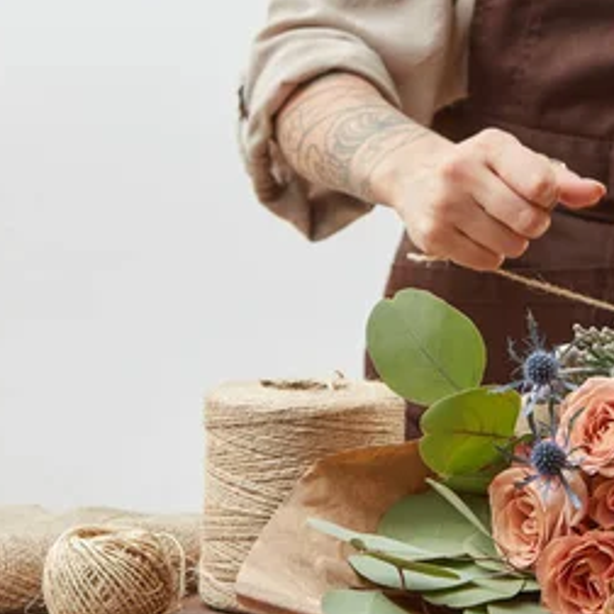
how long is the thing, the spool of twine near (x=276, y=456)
0.5 ft end to end.

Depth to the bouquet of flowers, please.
Looks like 4.2 ft.

